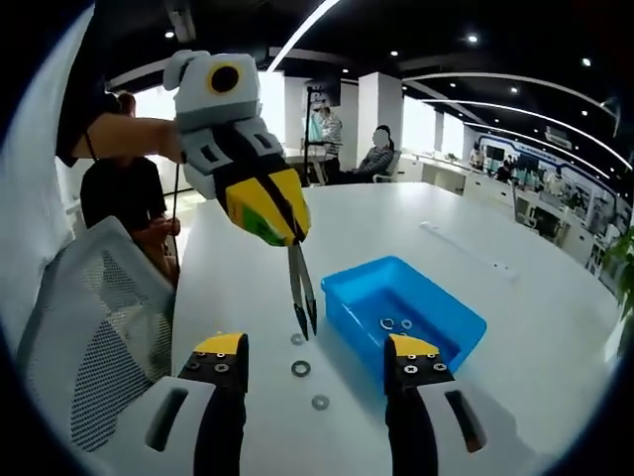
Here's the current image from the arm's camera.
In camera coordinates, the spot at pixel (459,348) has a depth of 18 cm.
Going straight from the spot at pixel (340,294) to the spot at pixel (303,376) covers 11 cm.
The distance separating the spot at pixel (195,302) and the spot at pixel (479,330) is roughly 36 cm.
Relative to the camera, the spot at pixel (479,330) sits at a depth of 16 cm.
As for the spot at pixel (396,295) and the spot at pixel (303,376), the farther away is the spot at pixel (396,295).
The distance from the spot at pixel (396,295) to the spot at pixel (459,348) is 12 cm.
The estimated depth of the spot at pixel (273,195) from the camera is 13 cm.
